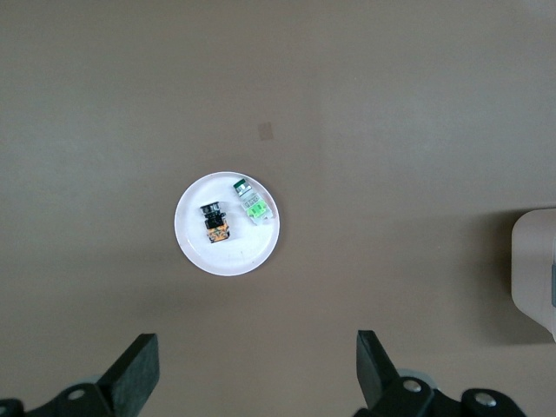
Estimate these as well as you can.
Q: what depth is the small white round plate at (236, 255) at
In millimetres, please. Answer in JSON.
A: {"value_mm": 614}
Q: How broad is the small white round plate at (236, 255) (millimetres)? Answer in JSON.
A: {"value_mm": 185}
